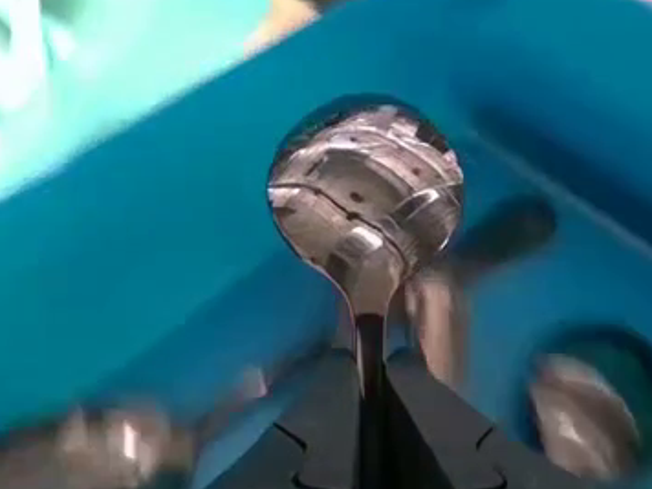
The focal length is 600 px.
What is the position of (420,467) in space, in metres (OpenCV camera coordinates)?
(0.011, 0.027, 0.071)

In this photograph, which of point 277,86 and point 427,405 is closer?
point 427,405

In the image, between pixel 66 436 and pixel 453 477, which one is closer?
pixel 453 477

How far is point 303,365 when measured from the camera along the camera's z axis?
0.551 feet

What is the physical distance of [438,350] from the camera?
17.1 cm

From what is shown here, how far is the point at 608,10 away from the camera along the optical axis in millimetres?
173

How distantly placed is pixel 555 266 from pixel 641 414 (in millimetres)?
51

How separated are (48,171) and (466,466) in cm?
11.5

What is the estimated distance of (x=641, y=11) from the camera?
167mm

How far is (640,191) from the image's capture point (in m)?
0.193

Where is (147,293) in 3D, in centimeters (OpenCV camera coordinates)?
(-5.4, 1.5, 17.6)

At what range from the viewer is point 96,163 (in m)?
0.144

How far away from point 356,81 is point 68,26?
0.422 feet

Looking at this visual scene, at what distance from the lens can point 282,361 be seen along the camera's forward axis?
16.9 centimetres

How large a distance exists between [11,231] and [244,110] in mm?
69

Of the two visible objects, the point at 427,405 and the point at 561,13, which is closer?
the point at 427,405

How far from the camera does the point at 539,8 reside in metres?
0.187

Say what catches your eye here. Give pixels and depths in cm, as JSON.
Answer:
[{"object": "dark spoon", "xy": [365, 191], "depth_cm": 9.3}]
